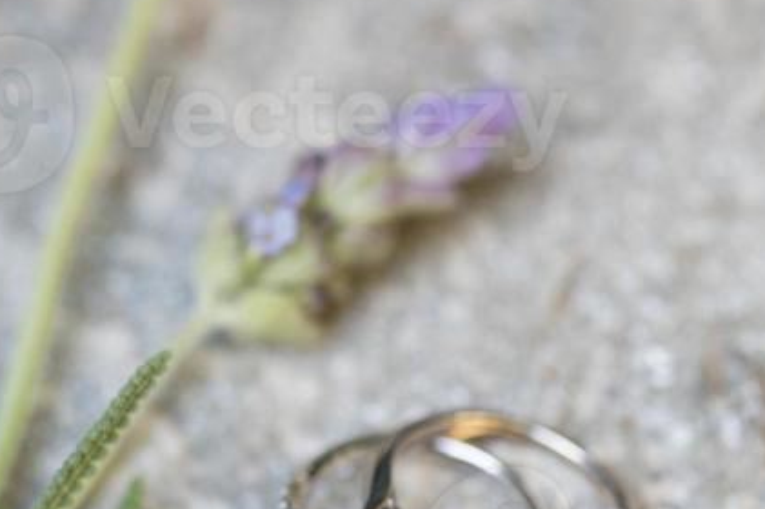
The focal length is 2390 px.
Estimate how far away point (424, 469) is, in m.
0.193
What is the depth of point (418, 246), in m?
0.206
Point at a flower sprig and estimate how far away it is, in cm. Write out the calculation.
Location: (347, 217)
Endpoints: (213, 315), (511, 93)
Size in pixels = sqrt((511 - 213)**2 + (315 - 93)**2) = 372 px
True size ~ 3.1 cm
Distance from the camera = focal length * true size / size in pixels = 2390 * 3.1 / 372 = 19.9 cm
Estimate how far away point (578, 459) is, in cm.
19.0
